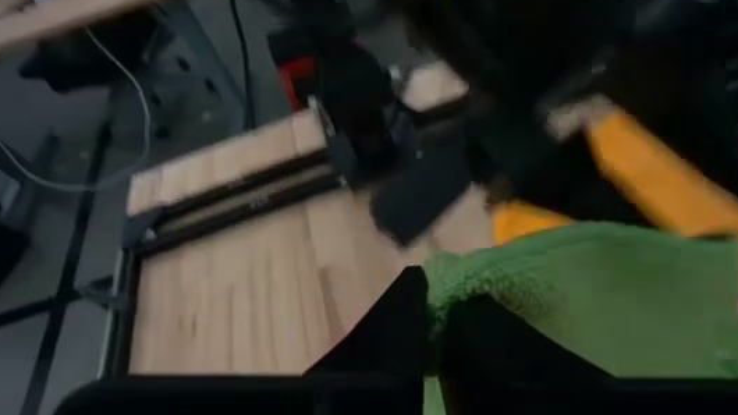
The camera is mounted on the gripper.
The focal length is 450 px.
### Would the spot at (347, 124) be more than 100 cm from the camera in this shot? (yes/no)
no

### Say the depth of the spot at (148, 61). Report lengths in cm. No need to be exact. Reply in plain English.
Looking through the camera, the spot at (148, 61) is about 214 cm away.

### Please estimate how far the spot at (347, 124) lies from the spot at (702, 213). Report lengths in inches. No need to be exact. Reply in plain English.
Taking depth into account, the spot at (347, 124) and the spot at (702, 213) are 16 in apart.

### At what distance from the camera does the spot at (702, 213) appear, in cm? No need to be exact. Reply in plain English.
Seen from the camera, the spot at (702, 213) lies at a depth of 45 cm.

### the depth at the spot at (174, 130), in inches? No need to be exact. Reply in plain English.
Relative to the camera, the spot at (174, 130) sits at a depth of 92 in.

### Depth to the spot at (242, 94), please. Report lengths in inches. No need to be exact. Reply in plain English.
The depth of the spot at (242, 94) is 89 in.

